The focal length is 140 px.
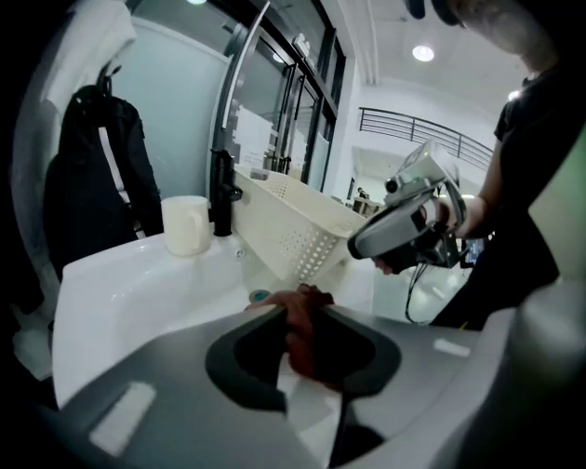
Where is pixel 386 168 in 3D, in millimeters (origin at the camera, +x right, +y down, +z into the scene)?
(3438, -2442, 4310)

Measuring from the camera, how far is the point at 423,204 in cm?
10.8

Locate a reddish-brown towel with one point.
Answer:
(303,340)

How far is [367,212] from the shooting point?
1965 millimetres

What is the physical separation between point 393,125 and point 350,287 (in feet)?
16.580

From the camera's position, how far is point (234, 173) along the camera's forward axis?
0.286 m

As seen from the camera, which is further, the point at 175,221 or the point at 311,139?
the point at 311,139

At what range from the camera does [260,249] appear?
0.277 metres

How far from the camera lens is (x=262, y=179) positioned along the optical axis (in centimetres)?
44.7

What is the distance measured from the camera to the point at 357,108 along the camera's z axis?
2.938 m

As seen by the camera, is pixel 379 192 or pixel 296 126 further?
pixel 379 192

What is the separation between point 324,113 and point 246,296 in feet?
11.297

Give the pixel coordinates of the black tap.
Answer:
[220,194]

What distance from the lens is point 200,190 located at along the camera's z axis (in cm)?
97.9

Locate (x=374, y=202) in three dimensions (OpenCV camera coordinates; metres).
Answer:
(1.212, -0.482, 1.884)

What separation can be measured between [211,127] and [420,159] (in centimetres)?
128.1

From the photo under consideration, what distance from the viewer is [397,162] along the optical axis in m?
3.488

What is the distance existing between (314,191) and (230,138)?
3.329 ft
